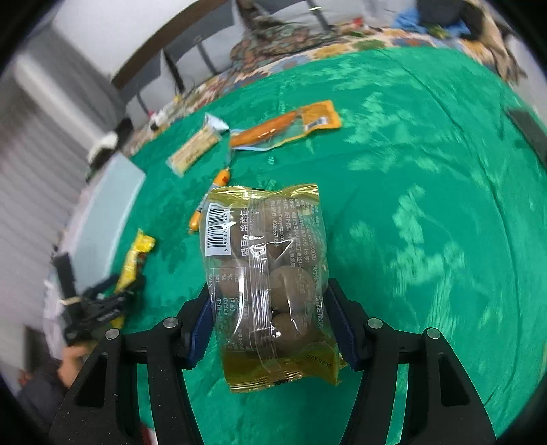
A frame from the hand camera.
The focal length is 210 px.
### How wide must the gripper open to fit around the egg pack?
~5.7 cm.

